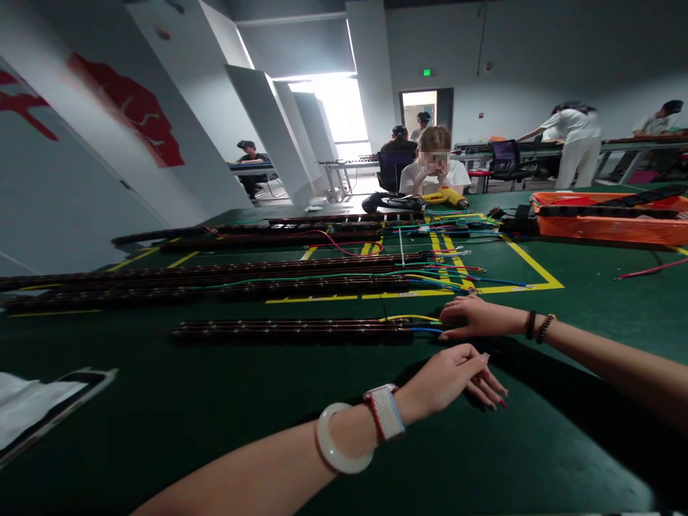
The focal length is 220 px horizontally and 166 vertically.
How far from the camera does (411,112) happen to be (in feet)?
19.237

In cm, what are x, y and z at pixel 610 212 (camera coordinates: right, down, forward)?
(68.0, -15.9, 42.3)

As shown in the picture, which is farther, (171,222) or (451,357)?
(171,222)

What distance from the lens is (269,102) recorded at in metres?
2.469

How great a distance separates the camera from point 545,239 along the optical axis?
0.526 meters

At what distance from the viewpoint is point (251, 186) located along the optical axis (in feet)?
14.665

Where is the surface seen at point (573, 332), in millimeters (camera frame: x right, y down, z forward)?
(263, 117, 202)

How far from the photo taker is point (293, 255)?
2.340 feet

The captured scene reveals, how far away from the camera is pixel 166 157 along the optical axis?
1419mm

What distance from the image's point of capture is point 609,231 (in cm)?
44.3

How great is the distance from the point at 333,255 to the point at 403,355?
408mm

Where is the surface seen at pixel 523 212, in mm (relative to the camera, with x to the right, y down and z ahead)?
(638, -222, 674)

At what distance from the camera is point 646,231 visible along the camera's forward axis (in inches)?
15.88

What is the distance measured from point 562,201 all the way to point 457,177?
77.2 cm

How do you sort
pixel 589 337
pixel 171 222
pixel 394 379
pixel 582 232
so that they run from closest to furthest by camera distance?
pixel 589 337 → pixel 394 379 → pixel 582 232 → pixel 171 222

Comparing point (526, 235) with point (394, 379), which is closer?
point (394, 379)

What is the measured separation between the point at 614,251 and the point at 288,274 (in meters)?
0.825

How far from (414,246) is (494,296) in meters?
0.317

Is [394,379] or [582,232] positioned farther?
[582,232]

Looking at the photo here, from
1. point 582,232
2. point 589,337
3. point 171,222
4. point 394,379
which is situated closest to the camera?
point 589,337

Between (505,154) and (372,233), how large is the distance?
2.668m

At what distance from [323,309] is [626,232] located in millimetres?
814

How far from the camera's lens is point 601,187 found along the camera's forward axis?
2131mm
